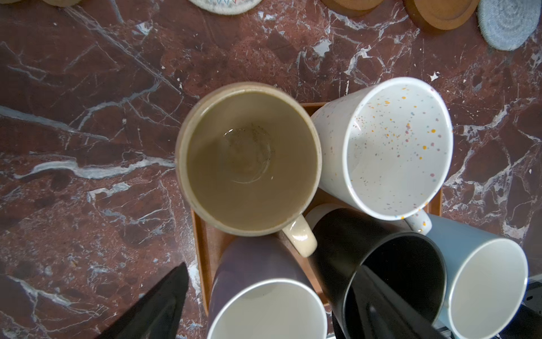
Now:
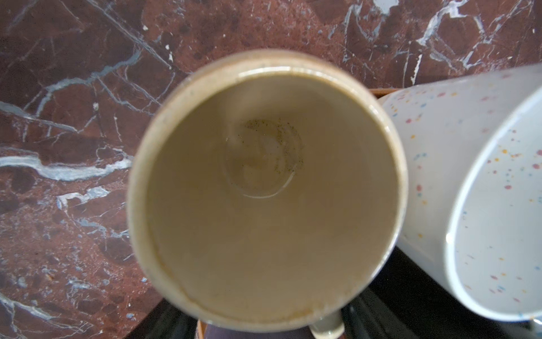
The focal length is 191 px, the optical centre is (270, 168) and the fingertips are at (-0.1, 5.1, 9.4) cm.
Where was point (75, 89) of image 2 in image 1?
[109, 110]
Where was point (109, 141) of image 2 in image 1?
[132, 146]
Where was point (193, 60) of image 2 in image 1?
[196, 87]
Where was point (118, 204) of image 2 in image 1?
[137, 195]
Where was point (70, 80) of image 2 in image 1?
[106, 103]
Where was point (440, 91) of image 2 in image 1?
[342, 99]
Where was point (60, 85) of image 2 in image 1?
[98, 107]
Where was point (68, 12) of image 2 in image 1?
[109, 58]
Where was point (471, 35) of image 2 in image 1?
[378, 68]
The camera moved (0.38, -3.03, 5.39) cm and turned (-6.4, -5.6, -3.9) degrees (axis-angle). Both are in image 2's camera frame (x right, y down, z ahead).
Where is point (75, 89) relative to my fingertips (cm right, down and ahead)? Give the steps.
Match in image 1: (109, 110)
Lens distortion: small
With the camera's turn undone = (109, 110) rotated by (6.4, 5.6, 3.9) degrees = (137, 81)
Disparity in x = 137 - 75 = 62 px
Pixels from centre = 137 - 270 = -133 px
Depth = (focal length * move right - pixels from centre * move ahead) / disparity = (191 * 0.38 - (-133) * 5.39) / 62 = (72.58 - (-716.87)) / 62 = 789.45 / 62 = 12.7 cm
Right of the camera: about -13.0 cm
Down from the camera: about -4.9 cm
Offset = (right, down, depth) - fingertips = (-13.0, -4.9, 12.7) - (-0.1, 5.1, 9.4) = (-12.9, -10.0, 3.3) cm
Between the fingers? no
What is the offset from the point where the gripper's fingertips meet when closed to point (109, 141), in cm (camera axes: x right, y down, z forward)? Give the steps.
Match in image 1: (132, 146)
Lens distortion: small
With the camera's turn undone = (132, 146) rotated by (6.4, 5.6, 3.9) degrees = (158, 118)
Disparity in x = 158 - 109 = 49 px
Pixels from centre = 158 - 270 = -112 px
Depth = (focal length * move right - pixels from centre * move ahead) / disparity = (191 * 0.38 - (-112) * 5.39) / 49 = (72.58 - (-603.68)) / 49 = 676.26 / 49 = 13.8 cm
Right of the camera: about -11.7 cm
Down from the camera: about -1.8 cm
Offset = (right, down, depth) - fingertips = (-11.7, -1.8, 13.8) - (-0.1, 5.1, 9.4) = (-11.6, -6.9, 4.4) cm
Between the fingers? no
